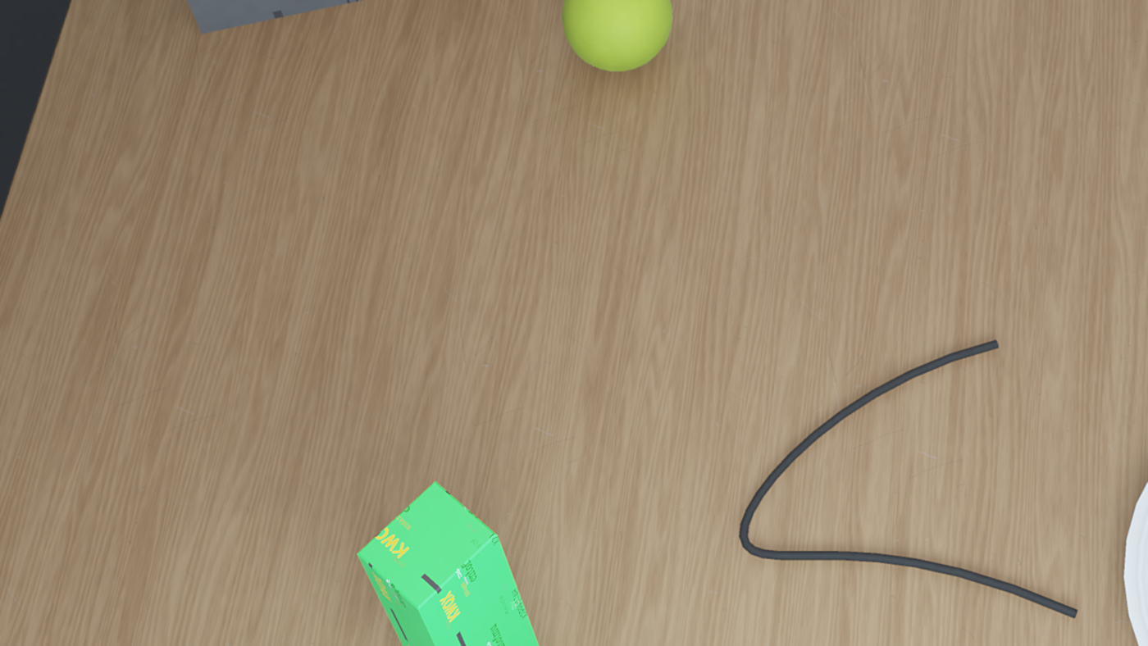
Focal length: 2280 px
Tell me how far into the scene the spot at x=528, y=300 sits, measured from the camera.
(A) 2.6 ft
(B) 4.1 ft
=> (B) 4.1 ft
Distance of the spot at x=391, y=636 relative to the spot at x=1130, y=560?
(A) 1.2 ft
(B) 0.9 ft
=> (A) 1.2 ft
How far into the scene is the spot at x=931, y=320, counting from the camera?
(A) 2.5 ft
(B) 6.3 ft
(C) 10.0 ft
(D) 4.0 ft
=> (D) 4.0 ft
